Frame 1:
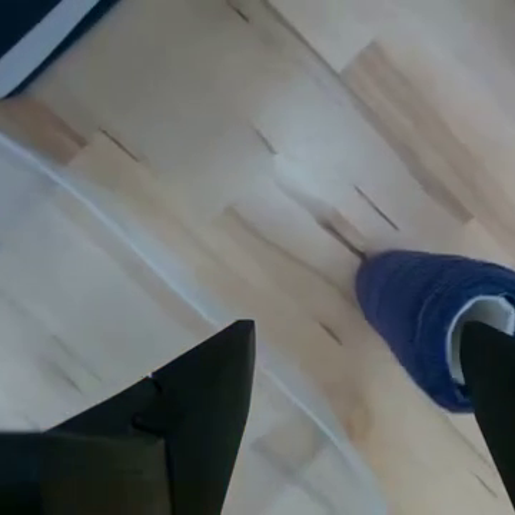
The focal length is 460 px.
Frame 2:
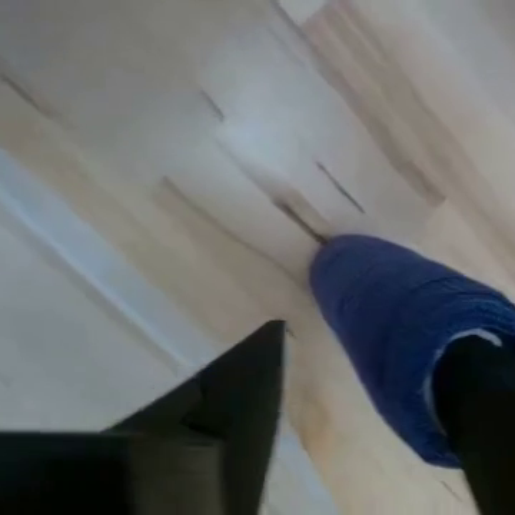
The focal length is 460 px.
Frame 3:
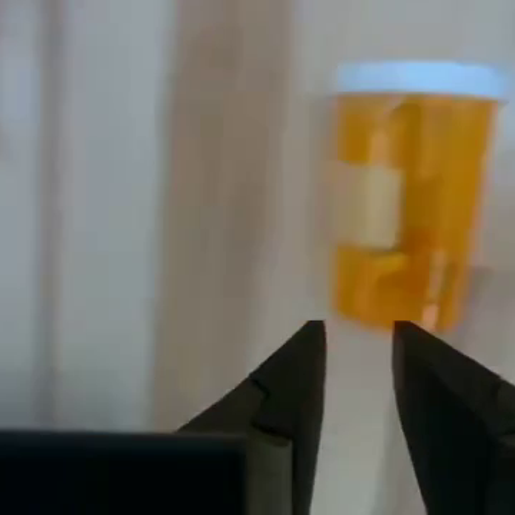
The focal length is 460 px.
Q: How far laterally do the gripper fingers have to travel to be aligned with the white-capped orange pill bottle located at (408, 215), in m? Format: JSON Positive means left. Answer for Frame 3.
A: {"left_m": -0.016}
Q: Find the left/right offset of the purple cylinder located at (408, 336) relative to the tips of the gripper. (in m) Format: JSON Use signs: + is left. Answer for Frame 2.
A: {"left_m": -0.008}
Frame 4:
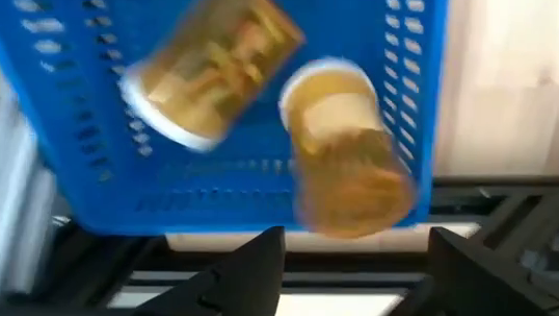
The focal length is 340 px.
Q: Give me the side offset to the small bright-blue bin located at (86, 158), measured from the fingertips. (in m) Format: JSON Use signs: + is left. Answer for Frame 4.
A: {"left_m": 0.123}
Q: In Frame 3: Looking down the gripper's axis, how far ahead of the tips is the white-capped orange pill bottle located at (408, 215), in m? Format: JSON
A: {"estimate_m": 0.032}
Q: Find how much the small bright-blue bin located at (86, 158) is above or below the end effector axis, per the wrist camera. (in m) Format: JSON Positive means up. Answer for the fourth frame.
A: {"up_m": 0.011}
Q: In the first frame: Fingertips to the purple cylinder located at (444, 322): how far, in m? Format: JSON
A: {"estimate_m": 0.021}
